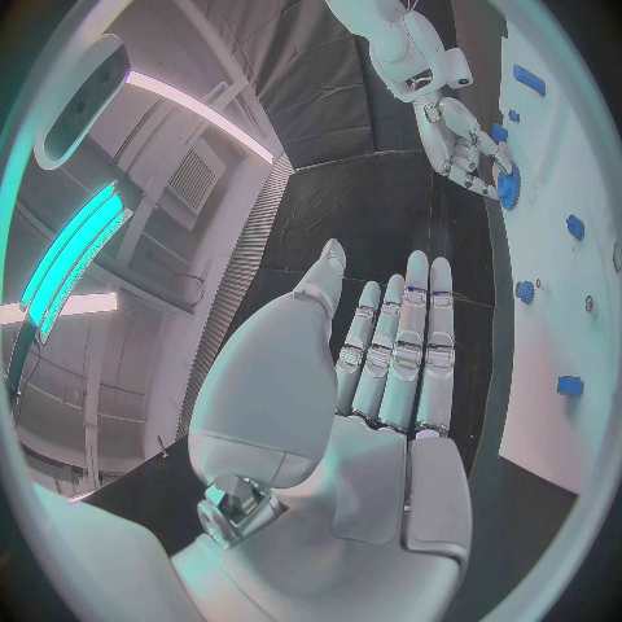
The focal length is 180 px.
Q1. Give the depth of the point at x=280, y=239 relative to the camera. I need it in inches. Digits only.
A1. 48.9

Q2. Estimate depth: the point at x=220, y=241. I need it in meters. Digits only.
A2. 1.853

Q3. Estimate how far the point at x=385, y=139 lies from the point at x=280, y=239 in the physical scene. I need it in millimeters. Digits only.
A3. 960

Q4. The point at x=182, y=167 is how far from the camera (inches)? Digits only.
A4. 57.8

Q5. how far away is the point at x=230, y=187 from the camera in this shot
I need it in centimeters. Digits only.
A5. 195.9

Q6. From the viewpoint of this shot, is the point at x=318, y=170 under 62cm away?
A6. Nope.

